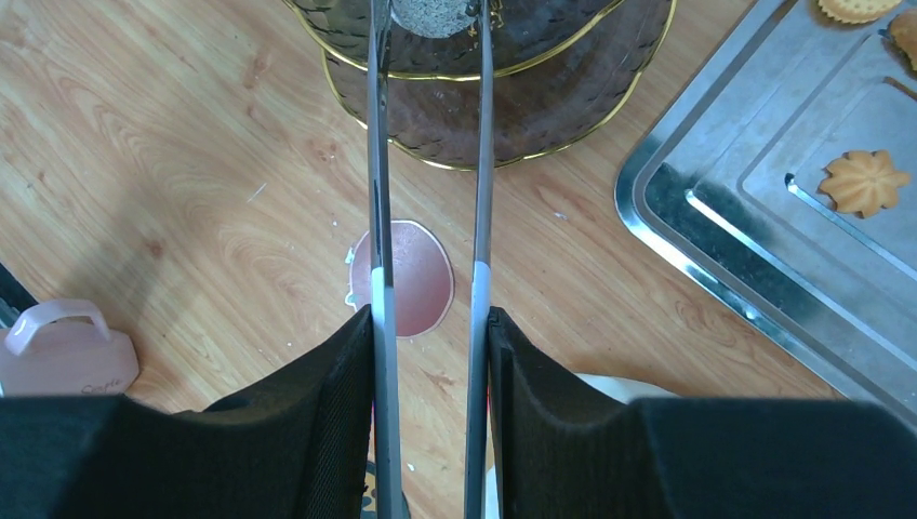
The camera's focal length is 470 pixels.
Which direction, right or left, takes the gripper closer to the orange star-shaped biscuit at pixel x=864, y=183?

right

Judging by the camera view, is the rectangular steel tray at pixel x=800, y=96 farther away than 170 millimetres from the gripper's fingertips, straight-line?

yes

